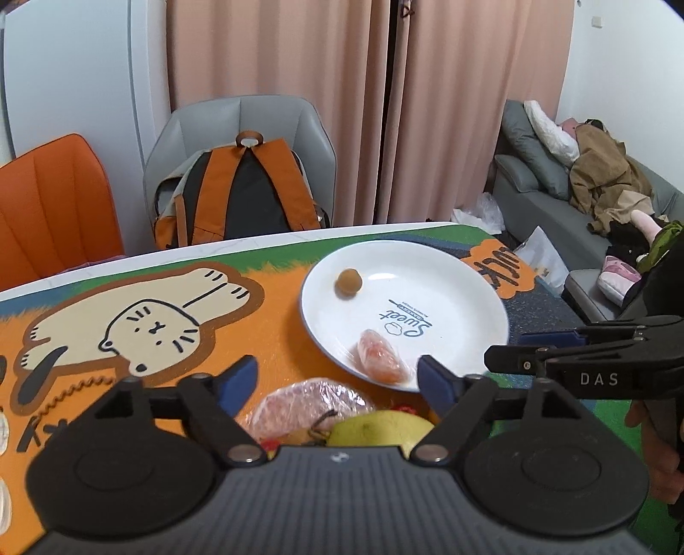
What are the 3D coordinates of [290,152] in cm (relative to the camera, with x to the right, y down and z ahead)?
(-10.7, -29.3, 65.6)

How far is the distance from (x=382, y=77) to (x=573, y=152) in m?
1.283

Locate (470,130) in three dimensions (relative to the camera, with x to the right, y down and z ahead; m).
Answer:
(0.771, -0.904, 1.597)

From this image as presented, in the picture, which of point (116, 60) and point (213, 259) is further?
point (116, 60)

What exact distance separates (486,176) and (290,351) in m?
2.047

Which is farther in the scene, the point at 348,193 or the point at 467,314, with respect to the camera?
the point at 348,193

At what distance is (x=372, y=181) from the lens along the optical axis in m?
1.595

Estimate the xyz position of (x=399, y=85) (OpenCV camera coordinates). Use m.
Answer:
(0.292, -0.965, 1.304)

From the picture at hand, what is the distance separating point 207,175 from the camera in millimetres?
617

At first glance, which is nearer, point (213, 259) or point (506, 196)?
point (213, 259)

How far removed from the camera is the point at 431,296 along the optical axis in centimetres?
35.5

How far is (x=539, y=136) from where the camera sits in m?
1.585

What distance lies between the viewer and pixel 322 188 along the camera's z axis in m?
0.716

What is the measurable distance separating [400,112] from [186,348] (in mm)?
1513

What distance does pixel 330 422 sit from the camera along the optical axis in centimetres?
20.8

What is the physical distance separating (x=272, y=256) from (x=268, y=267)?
0.071ft

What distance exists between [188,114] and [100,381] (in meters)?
0.685

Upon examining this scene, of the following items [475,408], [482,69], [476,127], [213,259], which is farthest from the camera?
[476,127]

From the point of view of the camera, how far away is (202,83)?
1074 millimetres

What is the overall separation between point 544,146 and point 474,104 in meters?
0.572

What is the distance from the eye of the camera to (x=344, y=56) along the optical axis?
46.65 inches

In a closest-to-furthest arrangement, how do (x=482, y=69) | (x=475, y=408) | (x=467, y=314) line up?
(x=475, y=408) < (x=467, y=314) < (x=482, y=69)

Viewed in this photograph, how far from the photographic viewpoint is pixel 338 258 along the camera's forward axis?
1.148 feet
